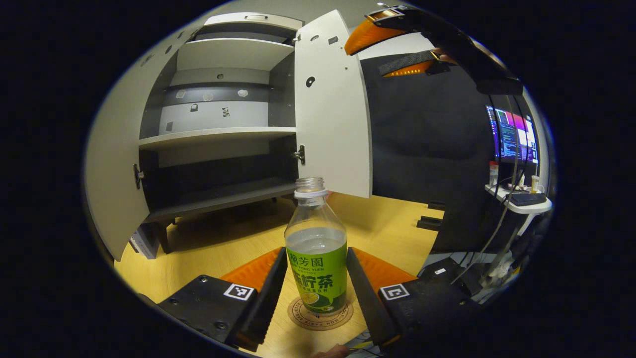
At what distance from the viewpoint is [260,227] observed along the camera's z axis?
0.487 meters

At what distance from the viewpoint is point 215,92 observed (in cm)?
46.5

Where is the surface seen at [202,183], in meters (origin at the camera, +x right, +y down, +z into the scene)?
(-0.433, 0.009, 0.492)

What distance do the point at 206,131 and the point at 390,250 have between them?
21.25 inches

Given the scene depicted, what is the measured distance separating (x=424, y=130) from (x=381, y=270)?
1206 millimetres

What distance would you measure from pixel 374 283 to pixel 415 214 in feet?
1.599

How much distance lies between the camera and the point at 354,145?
30.8cm

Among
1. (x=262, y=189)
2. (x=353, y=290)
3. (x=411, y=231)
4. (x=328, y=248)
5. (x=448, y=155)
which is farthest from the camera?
(x=448, y=155)

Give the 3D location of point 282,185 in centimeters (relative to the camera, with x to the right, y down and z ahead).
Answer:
(-10.9, 1.7, 49.0)

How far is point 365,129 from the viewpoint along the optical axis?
0.278m

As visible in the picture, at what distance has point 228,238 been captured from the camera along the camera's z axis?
1.342ft

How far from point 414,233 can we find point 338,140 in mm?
350

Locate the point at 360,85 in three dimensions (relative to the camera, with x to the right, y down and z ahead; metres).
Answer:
(0.087, -0.218, 0.258)

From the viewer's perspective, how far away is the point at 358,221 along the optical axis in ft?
1.592

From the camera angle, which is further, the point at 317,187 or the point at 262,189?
the point at 262,189

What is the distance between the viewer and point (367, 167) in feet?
0.960

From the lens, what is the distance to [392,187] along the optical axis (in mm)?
938

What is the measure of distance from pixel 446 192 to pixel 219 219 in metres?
1.417

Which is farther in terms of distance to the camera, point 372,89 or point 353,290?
point 372,89

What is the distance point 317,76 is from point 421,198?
3.733 ft

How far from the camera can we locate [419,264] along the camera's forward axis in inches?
9.56

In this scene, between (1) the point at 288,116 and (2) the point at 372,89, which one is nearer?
(1) the point at 288,116

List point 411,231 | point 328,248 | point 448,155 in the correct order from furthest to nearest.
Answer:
1. point 448,155
2. point 411,231
3. point 328,248
